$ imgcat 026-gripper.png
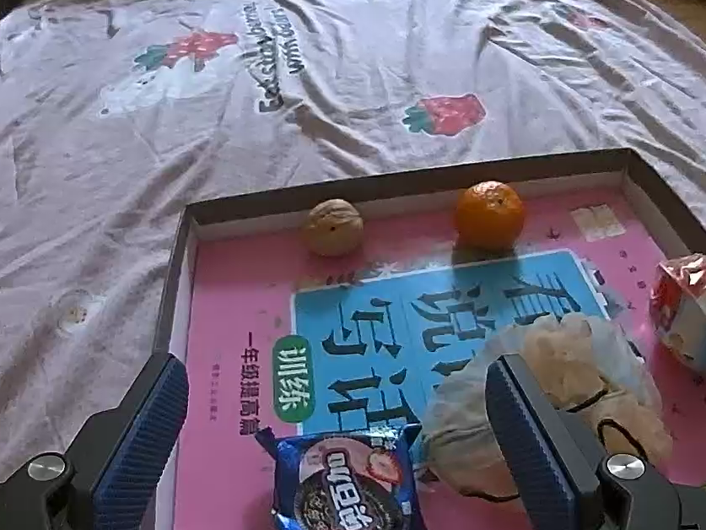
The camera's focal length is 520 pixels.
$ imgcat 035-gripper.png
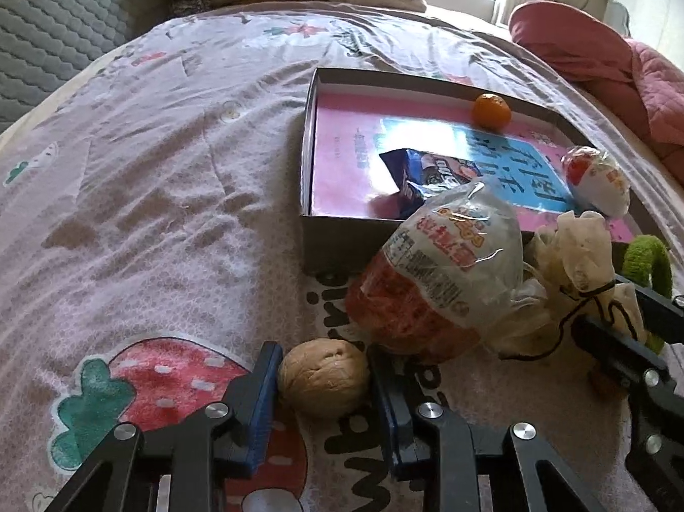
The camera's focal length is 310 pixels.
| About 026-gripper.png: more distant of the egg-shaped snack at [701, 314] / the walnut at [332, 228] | The walnut. |
